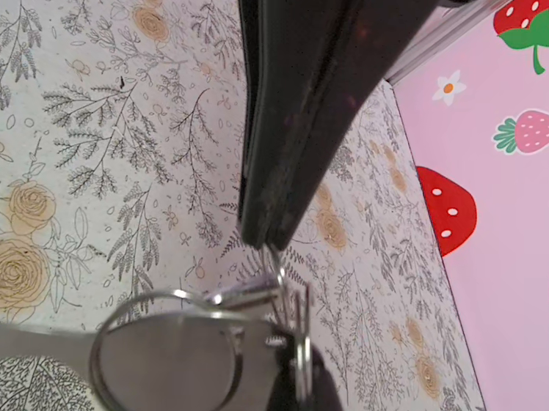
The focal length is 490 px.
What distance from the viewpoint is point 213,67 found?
1.640 feet

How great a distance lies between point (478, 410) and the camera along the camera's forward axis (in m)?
0.58

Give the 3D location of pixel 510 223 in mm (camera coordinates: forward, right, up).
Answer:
(677, 328, -19)

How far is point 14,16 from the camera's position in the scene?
35.2cm

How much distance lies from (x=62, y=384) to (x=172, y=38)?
0.30 metres

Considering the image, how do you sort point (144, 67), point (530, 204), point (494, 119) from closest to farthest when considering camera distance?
point (144, 67) → point (530, 204) → point (494, 119)

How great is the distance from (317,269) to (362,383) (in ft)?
0.32

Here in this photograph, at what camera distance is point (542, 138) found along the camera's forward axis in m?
0.68

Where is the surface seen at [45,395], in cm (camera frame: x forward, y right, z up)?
(27.6, -11.4, -8.6)

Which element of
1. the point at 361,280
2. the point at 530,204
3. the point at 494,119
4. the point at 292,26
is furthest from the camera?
the point at 494,119

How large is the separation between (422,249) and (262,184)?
59.9 cm

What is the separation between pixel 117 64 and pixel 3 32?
8.6 centimetres

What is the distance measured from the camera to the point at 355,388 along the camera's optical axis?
0.45 metres

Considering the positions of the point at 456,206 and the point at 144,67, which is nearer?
the point at 144,67

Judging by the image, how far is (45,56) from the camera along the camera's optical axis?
35.8 cm

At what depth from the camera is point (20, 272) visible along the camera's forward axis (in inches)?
11.39

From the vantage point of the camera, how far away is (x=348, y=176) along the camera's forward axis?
1.982ft

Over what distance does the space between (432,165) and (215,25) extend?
44.0cm

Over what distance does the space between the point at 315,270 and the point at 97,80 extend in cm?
24.9

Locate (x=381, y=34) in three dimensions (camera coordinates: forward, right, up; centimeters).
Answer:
(8.6, 2.0, 3.0)

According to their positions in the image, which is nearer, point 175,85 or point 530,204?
point 175,85

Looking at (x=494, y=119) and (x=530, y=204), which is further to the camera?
(x=494, y=119)

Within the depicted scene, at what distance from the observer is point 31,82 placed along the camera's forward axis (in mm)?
340
